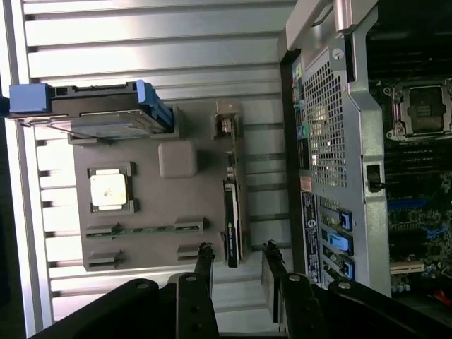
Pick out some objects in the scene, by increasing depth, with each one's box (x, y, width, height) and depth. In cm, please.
CPU processor: [88, 162, 50, 53], 33.7 cm
computer motherboard: [371, 79, 81, 227], 35.2 cm

